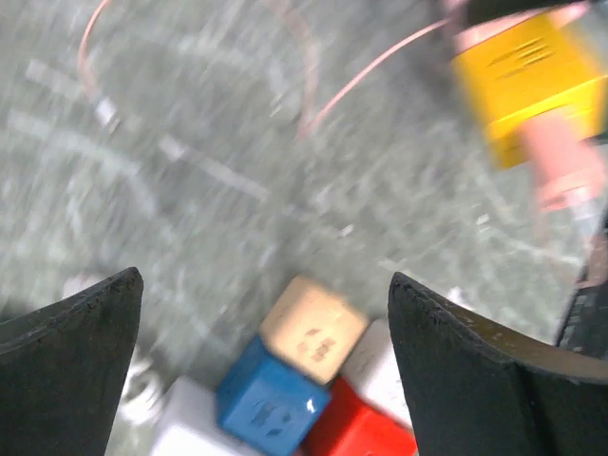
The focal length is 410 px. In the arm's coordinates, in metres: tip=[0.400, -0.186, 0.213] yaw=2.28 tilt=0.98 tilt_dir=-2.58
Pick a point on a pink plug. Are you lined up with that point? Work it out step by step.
Pink plug: pixel (566, 157)
Where the gripper would land if it went straight down: (224, 267)
Gap right in the picture: about 0.167 m
Gap up in the picture: about 0.062 m
Picture right, in the arm's axes = (cos(yaw), sin(yaw)) = (cos(2.28), sin(2.28)) = (-0.651, 0.759)
Picture up, in the arm's axes = (-sin(yaw), cos(yaw)) = (-0.759, -0.651)
Move = gap right * picture right + gap up * picture up = 0.167 * (-0.651, 0.759) + 0.062 * (-0.759, -0.651) = (-0.156, 0.086) m
Target = tip + move = (0.400, -0.186) + (-0.156, 0.086) = (0.244, -0.100) m
Distance to move = sqrt((-0.156)^2 + 0.086^2) = 0.178 m
Lined up (within 0.02 m)? 0.178 >= 0.02, so no
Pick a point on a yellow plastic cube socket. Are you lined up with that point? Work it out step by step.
Yellow plastic cube socket: pixel (536, 81)
Where the gripper would land if it went straight down: (224, 267)
Gap right in the picture: about 0.158 m
Gap up in the picture: about 0.107 m
Picture right, in the arm's axes = (cos(yaw), sin(yaw)) = (cos(2.28), sin(2.28)) = (-0.651, 0.759)
Picture up, in the arm's axes = (-sin(yaw), cos(yaw)) = (-0.759, -0.651)
Move = gap right * picture right + gap up * picture up = 0.158 * (-0.651, 0.759) + 0.107 * (-0.759, -0.651) = (-0.184, 0.050) m
Target = tip + move = (0.400, -0.186) + (-0.184, 0.050) = (0.216, -0.136) m
Distance to move = sqrt((-0.184)^2 + 0.050^2) = 0.191 m
Lined up (within 0.02 m)? 0.191 >= 0.02, so no
